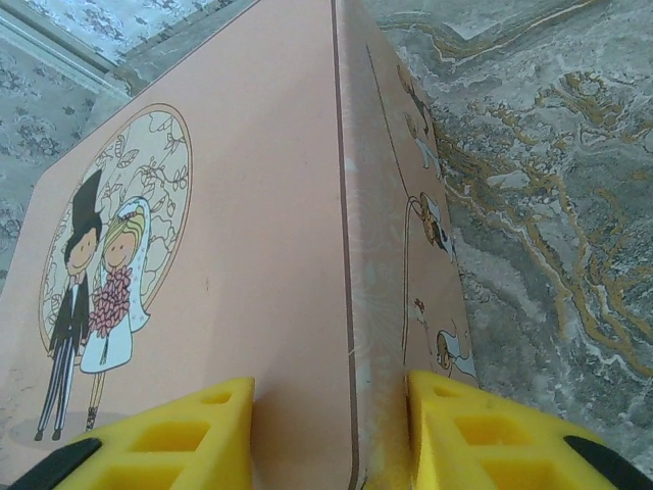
What's the left-right separation from the fingertips to the pink box seen at x=235, y=204? Answer in centimeters. Tell me briefly. Answer: 2.9 centimetres left.
how far forward must the claw go to be level with the pink box seen at x=235, y=204
Answer in centimeters. Tell me briefly. Answer: The pink box seen at x=235, y=204: 4.5 centimetres.
